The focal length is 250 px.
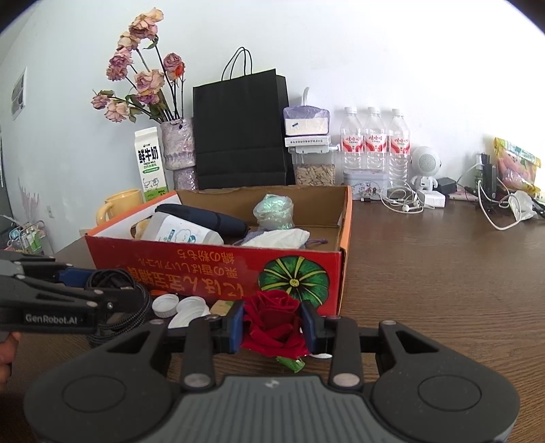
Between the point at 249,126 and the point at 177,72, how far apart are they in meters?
0.231

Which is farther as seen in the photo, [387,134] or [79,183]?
[79,183]

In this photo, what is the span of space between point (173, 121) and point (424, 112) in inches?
27.52

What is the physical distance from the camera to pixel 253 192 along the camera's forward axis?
16.72 inches

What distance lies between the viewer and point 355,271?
0.289m

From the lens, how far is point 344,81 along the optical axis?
0.561 meters

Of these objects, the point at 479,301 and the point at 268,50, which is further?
the point at 268,50

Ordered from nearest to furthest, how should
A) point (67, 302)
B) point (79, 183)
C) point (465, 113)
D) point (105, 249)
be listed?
point (67, 302) → point (105, 249) → point (465, 113) → point (79, 183)

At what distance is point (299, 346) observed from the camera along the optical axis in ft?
0.413

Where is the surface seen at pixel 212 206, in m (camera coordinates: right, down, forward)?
(-0.113, -0.073, 0.461)

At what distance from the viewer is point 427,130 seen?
1.801ft

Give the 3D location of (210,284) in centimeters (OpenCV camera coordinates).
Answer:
(-5.9, 3.6, 23.3)

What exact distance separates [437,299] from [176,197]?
0.464 metres

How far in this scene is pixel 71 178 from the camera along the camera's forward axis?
1003mm

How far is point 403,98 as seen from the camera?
535 millimetres

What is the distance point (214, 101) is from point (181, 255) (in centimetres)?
53.9

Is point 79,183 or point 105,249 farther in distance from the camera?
point 79,183

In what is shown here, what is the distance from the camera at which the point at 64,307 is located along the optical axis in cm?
10.4

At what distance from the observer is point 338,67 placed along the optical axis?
547 millimetres

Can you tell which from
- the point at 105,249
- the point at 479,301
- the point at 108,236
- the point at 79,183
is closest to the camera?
the point at 479,301

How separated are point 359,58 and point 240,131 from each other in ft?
1.282

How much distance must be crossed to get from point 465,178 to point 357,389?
77.0 centimetres

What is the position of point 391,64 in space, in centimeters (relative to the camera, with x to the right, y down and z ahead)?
(32.1, -49.0, 50.0)
